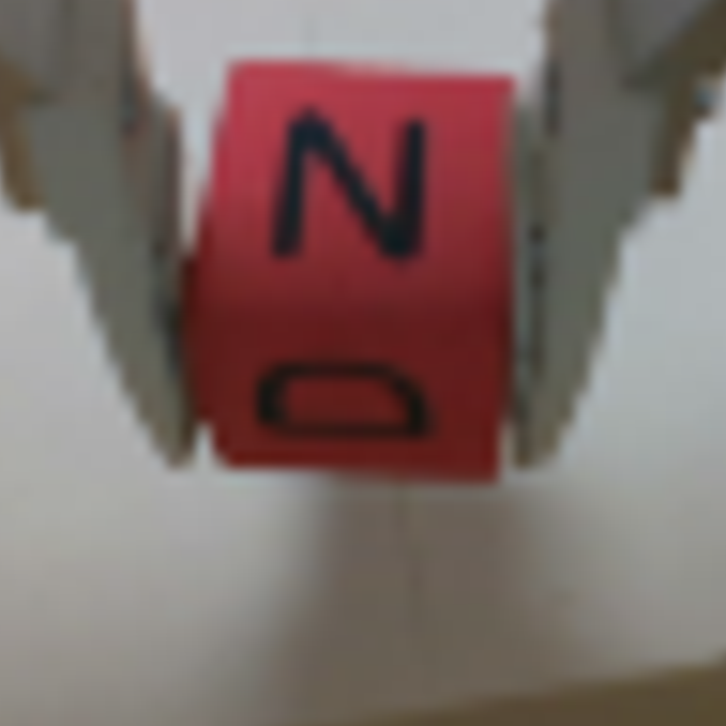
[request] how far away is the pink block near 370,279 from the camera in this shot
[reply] 18 centimeters
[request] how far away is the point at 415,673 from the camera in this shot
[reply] 22 centimeters
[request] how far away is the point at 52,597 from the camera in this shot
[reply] 23 centimeters
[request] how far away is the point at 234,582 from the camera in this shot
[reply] 23 centimeters
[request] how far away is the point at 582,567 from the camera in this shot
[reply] 23 centimeters
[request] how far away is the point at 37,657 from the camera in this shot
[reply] 23 centimeters
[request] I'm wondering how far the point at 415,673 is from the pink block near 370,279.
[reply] 6 centimeters
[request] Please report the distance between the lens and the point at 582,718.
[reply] 15 centimeters
